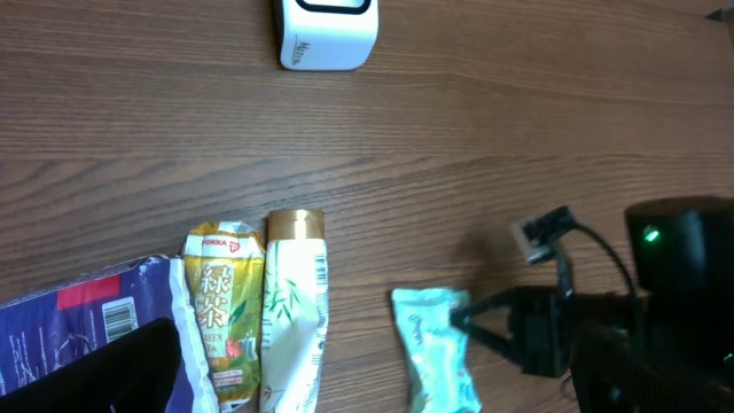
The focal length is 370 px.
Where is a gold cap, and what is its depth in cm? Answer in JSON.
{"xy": [294, 224], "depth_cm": 30.4}
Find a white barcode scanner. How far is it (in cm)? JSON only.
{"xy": [327, 29], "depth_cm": 32.9}
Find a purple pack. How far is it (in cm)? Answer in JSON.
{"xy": [64, 320], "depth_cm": 21.5}
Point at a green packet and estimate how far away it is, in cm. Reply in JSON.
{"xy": [442, 384], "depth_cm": 35.1}
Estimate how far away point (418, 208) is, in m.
0.40
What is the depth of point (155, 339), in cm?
8.5
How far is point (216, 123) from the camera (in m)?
0.34
